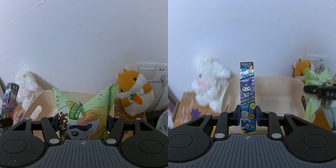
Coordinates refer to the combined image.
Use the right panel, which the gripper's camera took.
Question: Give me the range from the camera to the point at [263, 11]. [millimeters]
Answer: About 281mm

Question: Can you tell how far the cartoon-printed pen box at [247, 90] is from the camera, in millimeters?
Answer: About 135mm

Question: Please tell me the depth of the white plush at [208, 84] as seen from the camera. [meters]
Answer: About 0.337m

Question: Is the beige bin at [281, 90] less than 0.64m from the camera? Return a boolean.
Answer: True

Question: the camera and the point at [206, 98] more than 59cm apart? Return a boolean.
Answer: False

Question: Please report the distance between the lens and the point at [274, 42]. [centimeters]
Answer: About 38.8cm

